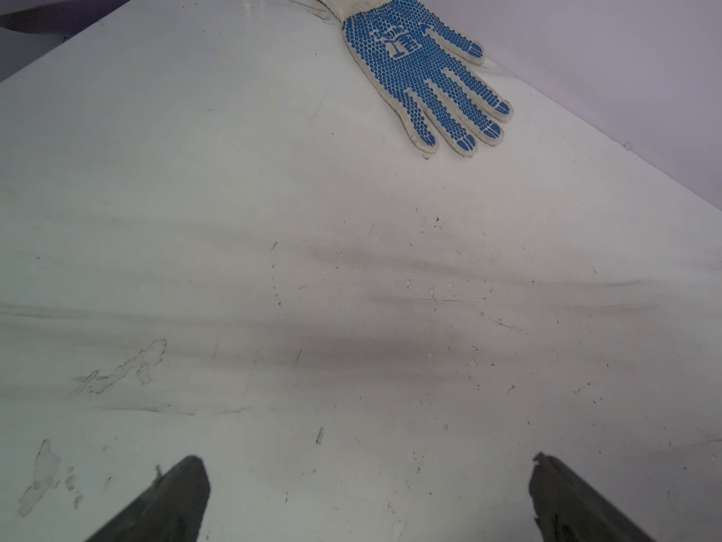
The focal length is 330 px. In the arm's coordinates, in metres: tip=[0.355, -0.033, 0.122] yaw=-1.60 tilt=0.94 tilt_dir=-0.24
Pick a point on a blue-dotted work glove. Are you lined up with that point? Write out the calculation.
Blue-dotted work glove: pixel (403, 45)
Spot straight below the gripper: (324, 464)
Gap right in the image ≈ 0.054 m
Gap up in the image ≈ 0.349 m
Image right, in the arm's axes = (cos(yaw), sin(yaw)) = (cos(-1.60), sin(-1.60)) = (-0.029, -1.000)
Image up, in the arm's axes = (-sin(yaw), cos(yaw)) = (1.000, -0.029)
Move = gap right × image right + gap up × image up = 0.054 × (-0.029, -1.000) + 0.349 × (1.000, -0.029) = (0.347, -0.064) m
Goal = tip + move = (0.355, -0.033) + (0.347, -0.064) = (0.702, -0.097) m
Distance to move = √(0.347² + (-0.064)²) = 0.353 m
Lined up (within 0.02 m)? 0.353 ≥ 0.02, so no
